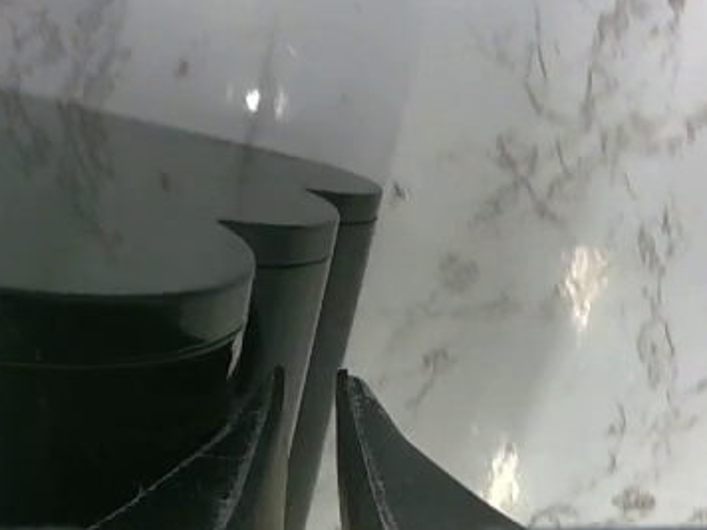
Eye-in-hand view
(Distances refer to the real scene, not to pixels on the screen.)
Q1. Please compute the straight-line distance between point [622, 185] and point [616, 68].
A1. 35 mm.

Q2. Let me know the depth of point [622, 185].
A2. 241 mm.

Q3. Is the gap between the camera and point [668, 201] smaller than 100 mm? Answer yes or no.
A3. No.

